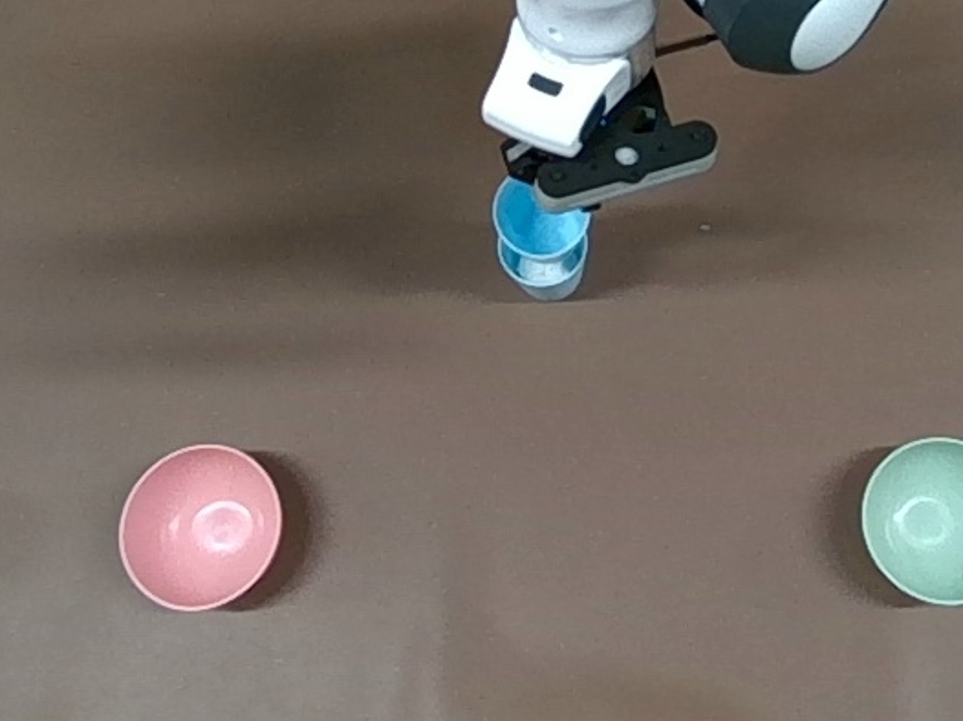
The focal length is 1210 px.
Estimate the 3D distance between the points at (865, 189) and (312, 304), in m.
0.525
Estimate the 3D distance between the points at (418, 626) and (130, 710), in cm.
24.3
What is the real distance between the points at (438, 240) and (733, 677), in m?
0.465
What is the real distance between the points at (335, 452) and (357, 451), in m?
0.019
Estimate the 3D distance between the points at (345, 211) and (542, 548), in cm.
36.5
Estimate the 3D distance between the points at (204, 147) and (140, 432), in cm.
27.8
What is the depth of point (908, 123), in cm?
115.9
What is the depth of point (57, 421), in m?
1.077
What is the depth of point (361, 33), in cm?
120.3
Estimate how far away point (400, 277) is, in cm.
111.3
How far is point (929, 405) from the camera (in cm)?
106.0
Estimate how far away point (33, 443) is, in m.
1.070
